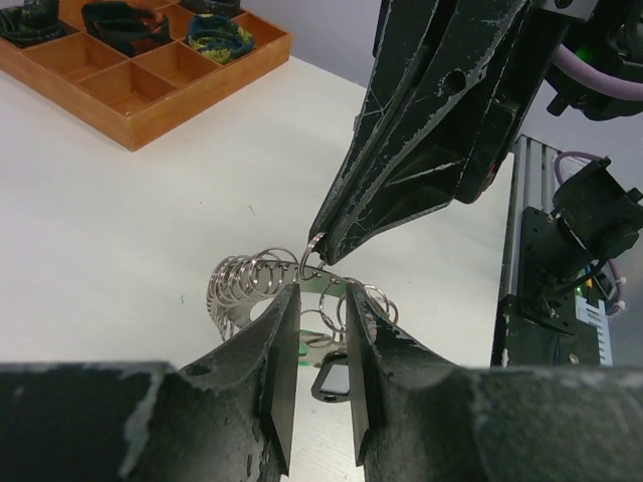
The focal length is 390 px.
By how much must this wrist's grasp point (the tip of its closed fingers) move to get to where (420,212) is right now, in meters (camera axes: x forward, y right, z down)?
(0.035, 0.046, -0.032)

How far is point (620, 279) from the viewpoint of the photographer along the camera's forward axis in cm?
51.8

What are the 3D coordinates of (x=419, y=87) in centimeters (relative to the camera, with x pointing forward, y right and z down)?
(14.6, 3.4, -5.7)

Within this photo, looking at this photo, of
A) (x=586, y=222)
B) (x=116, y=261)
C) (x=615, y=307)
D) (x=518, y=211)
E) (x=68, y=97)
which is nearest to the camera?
(x=116, y=261)

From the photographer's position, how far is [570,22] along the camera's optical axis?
0.142m

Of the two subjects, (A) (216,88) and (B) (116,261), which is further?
(A) (216,88)

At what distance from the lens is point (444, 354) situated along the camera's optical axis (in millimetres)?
400

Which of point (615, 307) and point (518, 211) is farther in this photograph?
point (518, 211)

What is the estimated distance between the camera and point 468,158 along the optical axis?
176mm

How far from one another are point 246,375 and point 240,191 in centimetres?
42.2

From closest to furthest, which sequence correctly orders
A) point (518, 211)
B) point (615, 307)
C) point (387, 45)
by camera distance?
point (387, 45)
point (615, 307)
point (518, 211)

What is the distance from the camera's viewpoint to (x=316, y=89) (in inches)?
25.62

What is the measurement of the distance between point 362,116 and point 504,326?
37.2 cm

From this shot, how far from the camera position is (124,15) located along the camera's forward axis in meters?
0.525

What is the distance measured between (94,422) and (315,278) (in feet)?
0.462

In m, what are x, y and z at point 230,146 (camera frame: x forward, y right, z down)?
(0.516, -0.128, -0.124)

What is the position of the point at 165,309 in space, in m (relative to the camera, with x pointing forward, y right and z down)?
(0.360, -0.150, 0.064)

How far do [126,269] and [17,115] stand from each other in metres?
0.264

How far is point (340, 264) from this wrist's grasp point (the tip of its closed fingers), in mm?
291

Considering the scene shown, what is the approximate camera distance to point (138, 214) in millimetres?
417

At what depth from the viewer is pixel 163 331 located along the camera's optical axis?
0.347 m

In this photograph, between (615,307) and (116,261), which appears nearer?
(116,261)

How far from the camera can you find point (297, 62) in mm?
690

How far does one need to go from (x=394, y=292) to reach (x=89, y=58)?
0.512m

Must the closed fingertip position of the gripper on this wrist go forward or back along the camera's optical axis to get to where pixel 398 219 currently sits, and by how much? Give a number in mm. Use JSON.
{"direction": "forward", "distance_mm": 29}

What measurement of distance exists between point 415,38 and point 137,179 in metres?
0.391

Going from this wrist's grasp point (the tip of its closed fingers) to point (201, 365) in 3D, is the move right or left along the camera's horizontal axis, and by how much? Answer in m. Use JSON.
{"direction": "left", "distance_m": 0.022}
